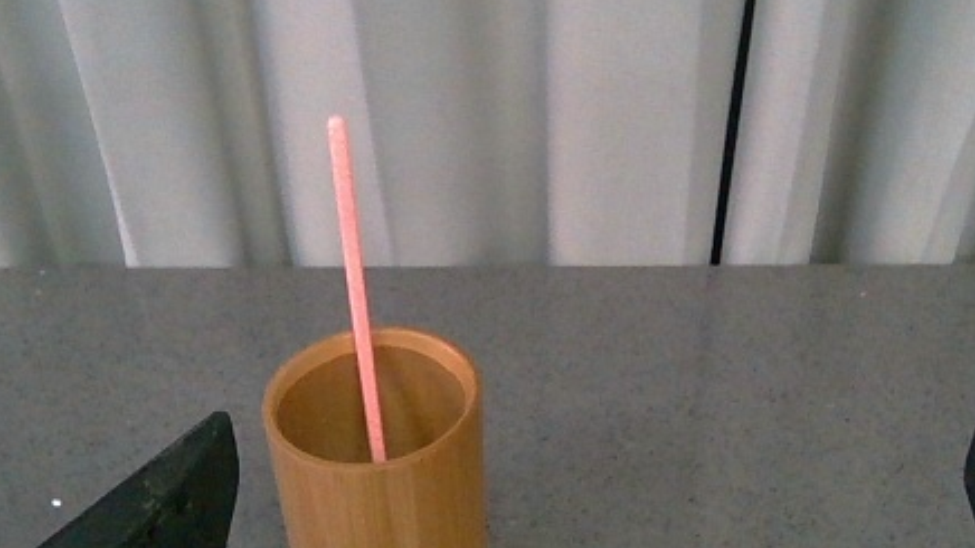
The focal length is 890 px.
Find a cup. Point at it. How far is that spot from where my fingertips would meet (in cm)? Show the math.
Where the fingertips would meet: at (581, 439), depth ~ 10.0 cm
Cup: at (387, 535), depth ~ 31.6 cm
Forward = object depth - fingertip depth = 31.6 - 10.0 = 21.6 cm
Right of the fingertips ~ -5.2 cm
Down from the fingertips ~ 8.3 cm
Straight-line distance = sqrt(forward**2 + right**2 + down**2) = sqrt(21.6**2 + (-5.2)**2 + 8.3**2) = 23.7 cm
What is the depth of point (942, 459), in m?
0.479
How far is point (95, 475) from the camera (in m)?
0.474
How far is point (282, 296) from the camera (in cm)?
61.9
